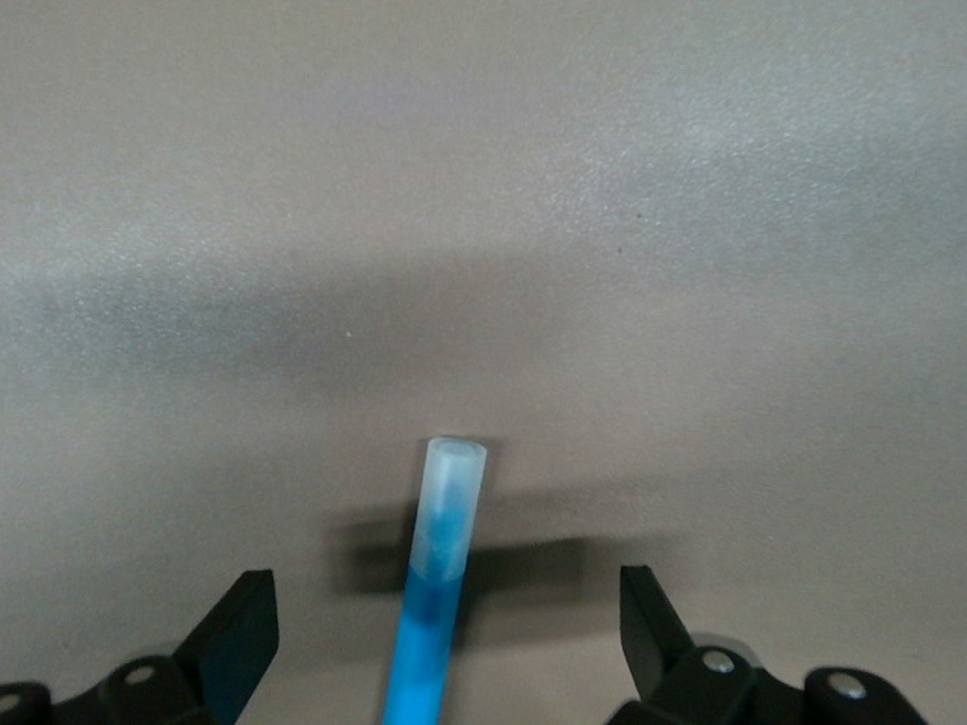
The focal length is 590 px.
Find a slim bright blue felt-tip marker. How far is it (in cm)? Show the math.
Location: (434, 591)
Endpoints: (406, 579), (461, 588)
Apparent span = sqrt((461 - 406)^2 + (588 - 579)^2) = 56 px
Real span: about 1.5 cm
Distance = focal length * real span / apparent span = 590 * 1.5 / 56 = 15.8 cm
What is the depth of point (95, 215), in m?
0.147
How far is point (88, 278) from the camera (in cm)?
15.0
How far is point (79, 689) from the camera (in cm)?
17.2
